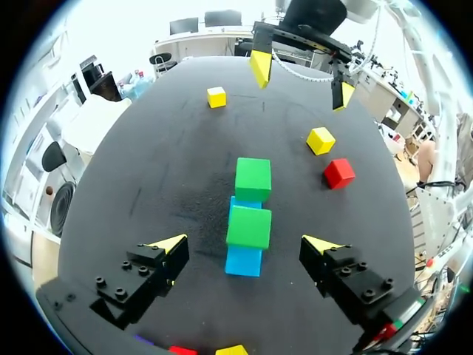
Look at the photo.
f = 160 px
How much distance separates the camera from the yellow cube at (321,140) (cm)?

It's 20.6 centimeters away.

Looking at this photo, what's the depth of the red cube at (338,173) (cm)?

It's 17.7 centimeters away.

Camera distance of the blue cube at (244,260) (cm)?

I'd estimate 12.3 centimeters.

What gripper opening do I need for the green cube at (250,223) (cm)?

I'd say 3.1 centimeters.

